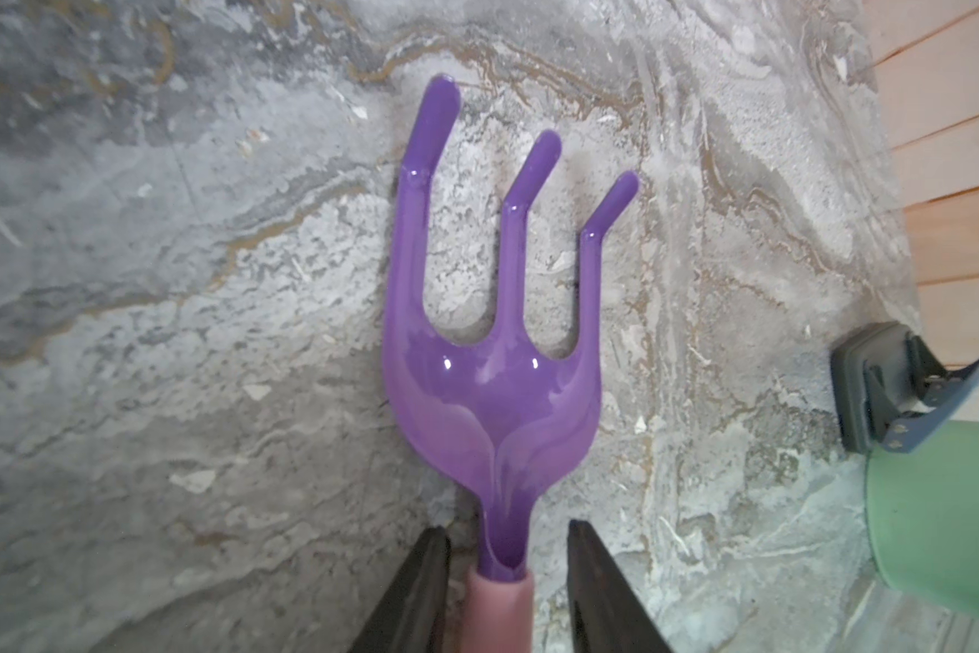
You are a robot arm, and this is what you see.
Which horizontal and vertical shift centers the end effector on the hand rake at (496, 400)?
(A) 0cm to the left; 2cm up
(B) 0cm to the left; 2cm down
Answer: (A)
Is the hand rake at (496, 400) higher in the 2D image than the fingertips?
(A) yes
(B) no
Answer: (A)
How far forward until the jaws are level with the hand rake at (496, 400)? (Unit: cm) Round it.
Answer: 2cm
